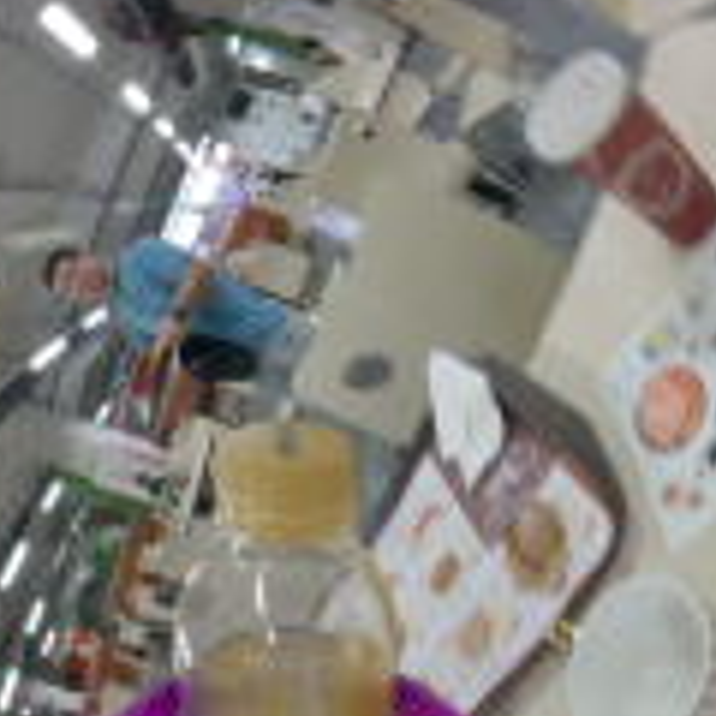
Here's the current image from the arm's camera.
<question>Let me know the depth of the table at [653, 557].</question>
<answer>around 247 millimeters</answer>
<question>Which is further off, the point at [539, 551] or the red-brown cup at [659, 170]?</question>
<answer>the point at [539, 551]</answer>
<question>Please tell me the depth of the point at [593, 689] as seen from the camera.</question>
<answer>around 186 millimeters</answer>
<question>Estimate how far from the lens the point at [516, 677] is.</question>
<answer>around 281 millimeters</answer>
<question>What's farther from the viewpoint: the point at [593, 480] or the point at [498, 277]?</question>
<answer>the point at [498, 277]</answer>
<question>From this vantage point, how far off is the point at [402, 438]?</question>
<answer>around 688 millimeters</answer>
<question>If you measured straight from the table at [653, 557] to the point at [593, 480] with a ruler, what would you get?</question>
<answer>around 65 millimeters</answer>
